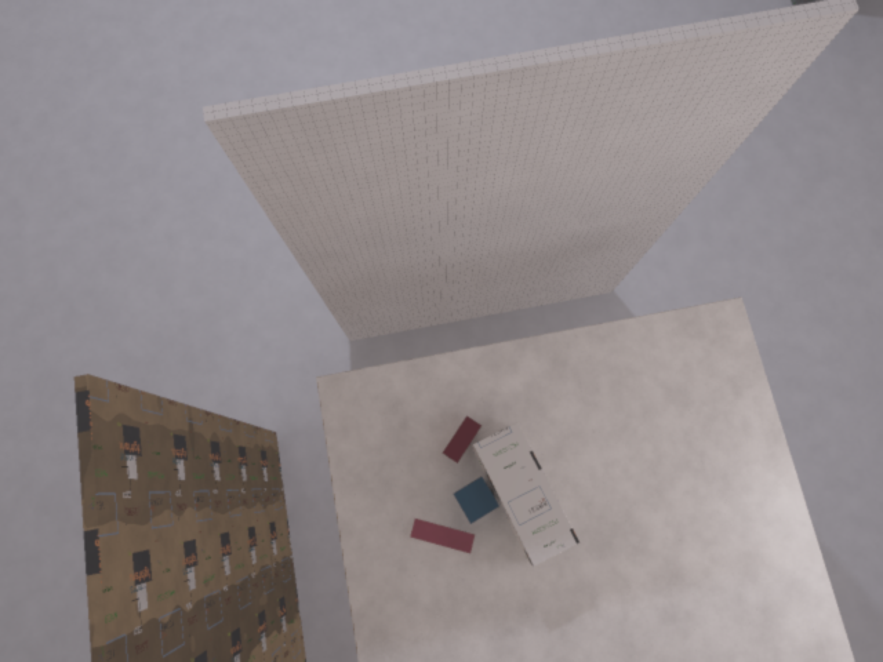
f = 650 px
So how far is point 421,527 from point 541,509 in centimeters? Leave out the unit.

21.2

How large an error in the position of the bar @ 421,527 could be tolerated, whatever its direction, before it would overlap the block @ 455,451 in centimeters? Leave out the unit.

10.8

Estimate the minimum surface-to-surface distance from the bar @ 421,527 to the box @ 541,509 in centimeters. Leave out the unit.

6.2

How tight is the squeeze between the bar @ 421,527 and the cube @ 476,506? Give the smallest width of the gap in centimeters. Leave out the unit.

1.7

